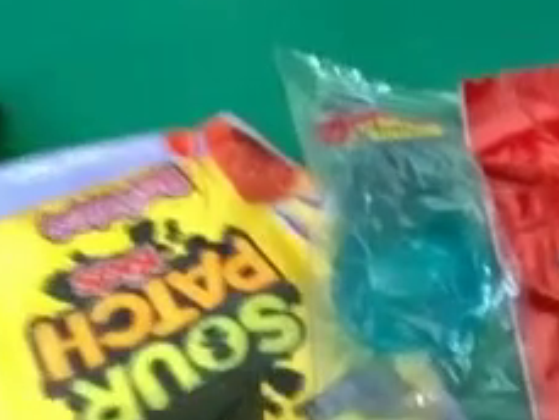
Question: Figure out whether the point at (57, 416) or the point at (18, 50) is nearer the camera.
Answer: the point at (57, 416)

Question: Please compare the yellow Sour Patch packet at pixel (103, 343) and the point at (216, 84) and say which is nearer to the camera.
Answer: the yellow Sour Patch packet at pixel (103, 343)

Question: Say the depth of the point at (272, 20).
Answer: 171 mm

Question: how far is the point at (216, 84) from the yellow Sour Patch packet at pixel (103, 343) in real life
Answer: 65 mm

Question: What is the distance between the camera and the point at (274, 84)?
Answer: 163 mm

